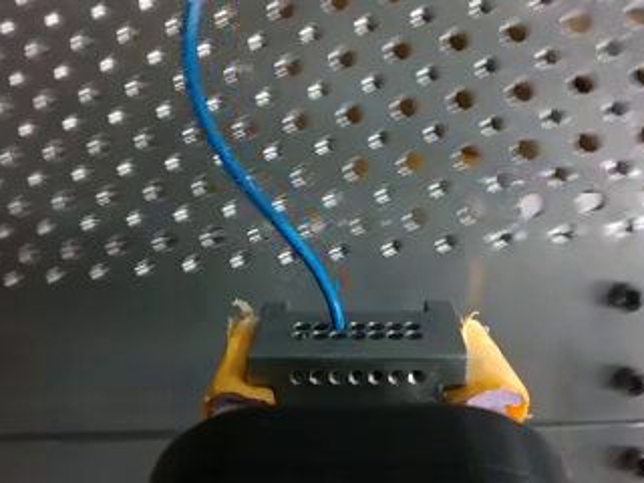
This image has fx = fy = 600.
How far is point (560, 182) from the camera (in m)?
0.21
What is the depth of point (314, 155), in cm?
22.4
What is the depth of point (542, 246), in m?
0.21
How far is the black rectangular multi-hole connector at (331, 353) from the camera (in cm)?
11.2
